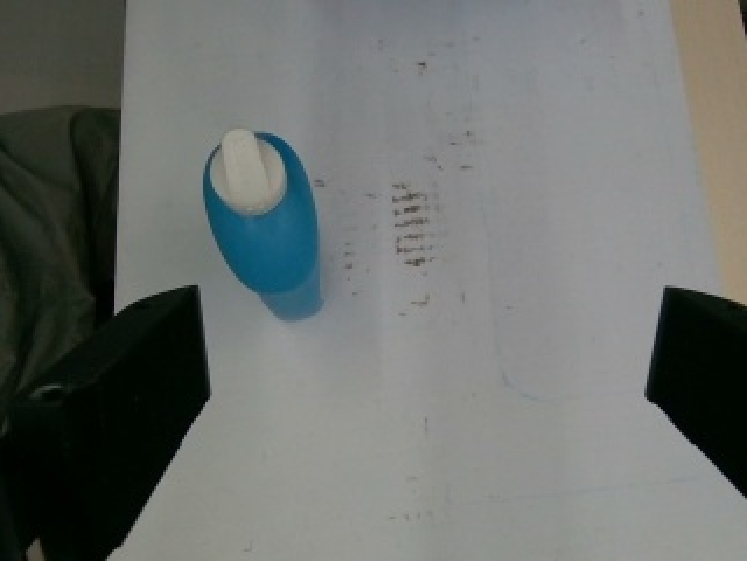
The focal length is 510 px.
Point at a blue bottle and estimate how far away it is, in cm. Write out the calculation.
Location: (255, 183)
Opposite edges: (215, 237), (313, 212)
Apparent size = √((313 - 215)² + (237 - 212)²) = 101 px
Real size ≈ 4.9 cm
Depth = focal length × real size / apparent size = 510 × 4.9 / 101 = 24.7 cm
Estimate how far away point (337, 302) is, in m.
0.409
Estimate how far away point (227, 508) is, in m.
0.377
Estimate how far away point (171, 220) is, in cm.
41.1
